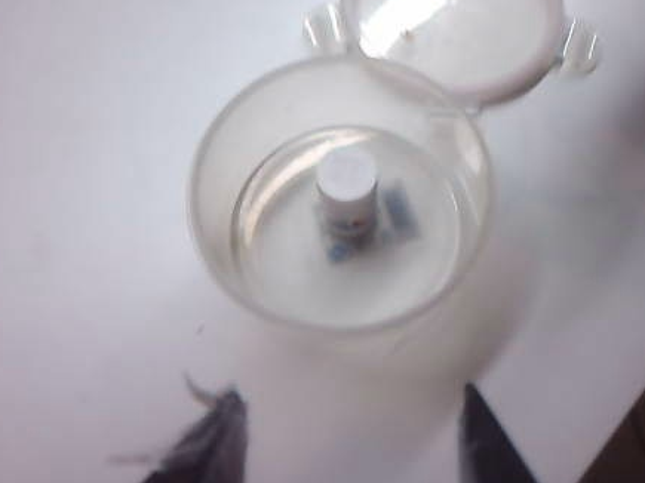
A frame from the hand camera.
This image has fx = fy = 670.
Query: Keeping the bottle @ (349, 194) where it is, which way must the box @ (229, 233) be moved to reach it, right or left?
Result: right
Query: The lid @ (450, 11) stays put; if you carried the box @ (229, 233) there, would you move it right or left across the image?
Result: right
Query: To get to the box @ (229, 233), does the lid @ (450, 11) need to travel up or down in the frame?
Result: down
